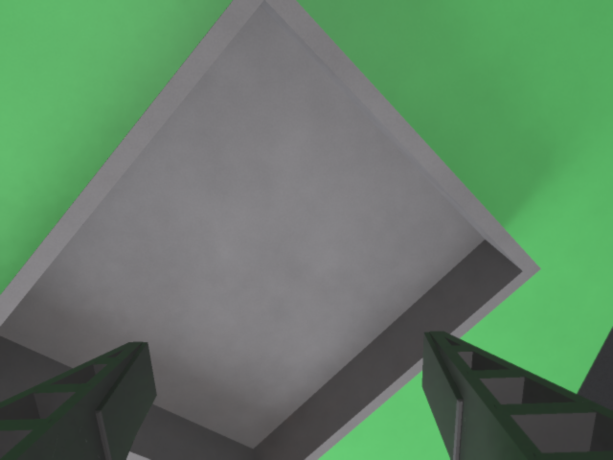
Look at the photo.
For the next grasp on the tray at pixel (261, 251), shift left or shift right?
Left!
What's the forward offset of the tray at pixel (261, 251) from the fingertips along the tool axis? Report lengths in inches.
I'd say 4.4 inches.
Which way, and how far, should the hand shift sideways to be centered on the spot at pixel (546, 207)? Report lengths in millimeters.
It's 149 millimeters right.
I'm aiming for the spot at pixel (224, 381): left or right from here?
Looks like left.
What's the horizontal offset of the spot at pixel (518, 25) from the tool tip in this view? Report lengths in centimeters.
For the spot at pixel (518, 25): 10.7 centimeters right.
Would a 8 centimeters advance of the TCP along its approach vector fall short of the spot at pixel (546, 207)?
yes
